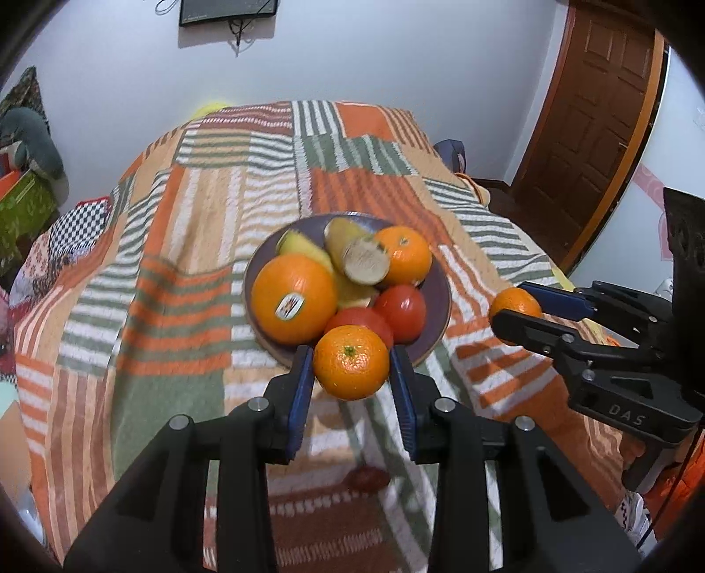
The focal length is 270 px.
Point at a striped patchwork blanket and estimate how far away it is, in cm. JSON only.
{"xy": [133, 331], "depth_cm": 16.9}
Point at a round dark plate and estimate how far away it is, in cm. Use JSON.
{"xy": [434, 289], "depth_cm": 25.7}
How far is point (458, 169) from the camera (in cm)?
131.9
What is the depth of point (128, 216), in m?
0.30
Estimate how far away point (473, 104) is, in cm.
130.6
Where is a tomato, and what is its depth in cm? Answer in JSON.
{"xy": [400, 305], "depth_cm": 20.5}
